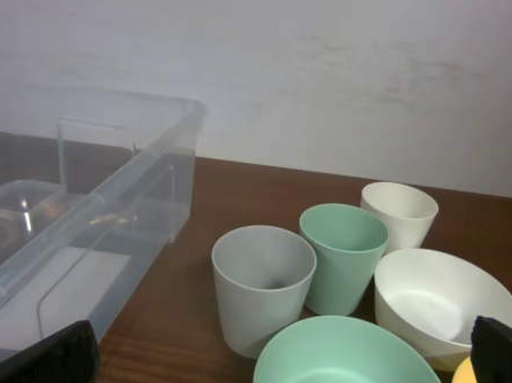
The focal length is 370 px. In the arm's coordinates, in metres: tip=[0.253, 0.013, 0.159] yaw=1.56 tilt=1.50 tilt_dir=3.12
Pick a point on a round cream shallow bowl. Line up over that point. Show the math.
Round cream shallow bowl: pixel (435, 291)
Going straight down, the gripper lands: below the picture
Gap right in the picture ≈ 0.173 m
Gap up in the picture ≈ 0.216 m
Picture right, in the arm's axes = (cos(yaw), sin(yaw)) = (cos(1.56), sin(1.56)) = (0.011, 1.000)
Picture up, in the arm's axes = (-sin(yaw), cos(yaw)) = (-1.000, 0.011)
Move = gap right × picture right + gap up × picture up = 0.173 × (0.011, 1.000) + 0.216 × (-1.000, 0.011) = (-0.214, 0.175) m
Goal = tip + move = (0.253, 0.013) + (-0.214, 0.175) = (0.039, 0.188) m
Length of the move = √((-0.214)² + 0.175²) = 0.276 m
Lined up before moving (within 0.02 m)? 0.276 ≥ 0.02, so no
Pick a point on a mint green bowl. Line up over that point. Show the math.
Mint green bowl: pixel (336, 366)
Going straight down, the gripper lands: below the picture
Gap right in the picture ≈ 0.061 m
Gap up in the picture ≈ 0.121 m
Picture right, in the arm's axes = (cos(yaw), sin(yaw)) = (cos(1.56), sin(1.56)) = (0.011, 1.000)
Picture up, in the arm's axes = (-sin(yaw), cos(yaw)) = (-1.000, 0.011)
Move = gap right × picture right + gap up × picture up = 0.061 × (0.011, 1.000) + 0.121 × (-1.000, 0.011) = (-0.120, 0.062) m
Goal = tip + move = (0.253, 0.013) + (-0.120, 0.062) = (0.133, 0.075) m
Length of the move = √((-0.120)² + 0.062²) = 0.135 m
Lined up before moving (within 0.02 m)? 0.135 ≥ 0.02, so no
